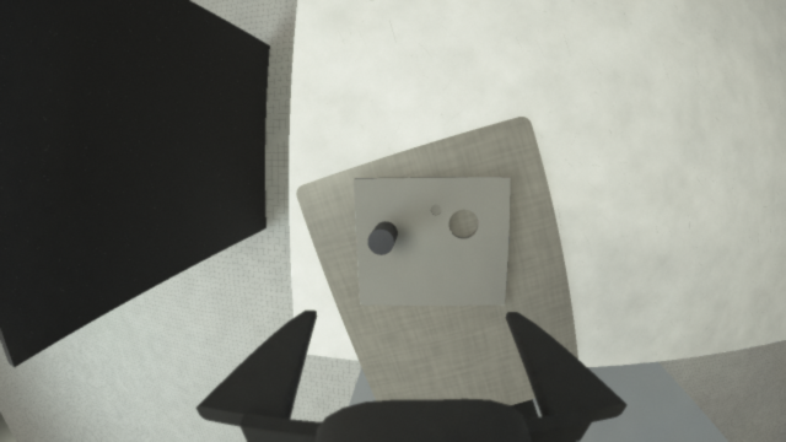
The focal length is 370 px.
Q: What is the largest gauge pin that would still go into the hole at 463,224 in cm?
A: 3.0 cm
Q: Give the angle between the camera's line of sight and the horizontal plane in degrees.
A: 77 degrees
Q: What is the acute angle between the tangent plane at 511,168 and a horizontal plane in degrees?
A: 0 degrees
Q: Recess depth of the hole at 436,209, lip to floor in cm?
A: 0.4 cm
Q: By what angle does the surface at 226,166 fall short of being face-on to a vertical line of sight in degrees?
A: 90 degrees
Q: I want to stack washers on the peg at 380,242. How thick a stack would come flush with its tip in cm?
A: 3.7 cm
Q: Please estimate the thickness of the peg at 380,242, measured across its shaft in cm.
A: 2.4 cm
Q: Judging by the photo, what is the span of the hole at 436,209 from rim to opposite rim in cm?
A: 1.1 cm
